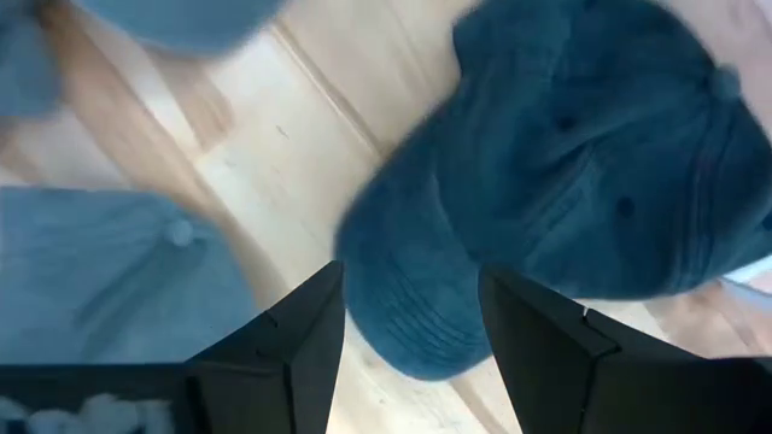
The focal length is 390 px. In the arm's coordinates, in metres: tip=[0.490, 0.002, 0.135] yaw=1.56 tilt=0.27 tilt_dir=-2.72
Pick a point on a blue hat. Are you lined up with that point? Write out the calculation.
Blue hat: at (186, 25)
Where the gripper would land: (426, 230)
Gap right in the picture: about -0.142 m
Gap up in the picture: about 0.115 m
Picture right, in the arm's axes = (cos(yaw), sin(yaw)) = (cos(1.56), sin(1.56)) = (0.011, 1.000)
Picture up, in the arm's axes = (-sin(yaw), cos(yaw)) = (-1.000, 0.011)
Move = gap right * picture right + gap up * picture up = -0.142 * (0.011, 1.000) + 0.115 * (-1.000, 0.011) = (-0.117, -0.141) m
New position = tip + move = (0.490, 0.002) + (-0.117, -0.141) = (0.373, -0.139) m
Distance to move = sqrt((-0.117)^2 + (-0.141)^2) = 0.183 m
Lined up (within 0.02 m)? 0.183 >= 0.02, so no
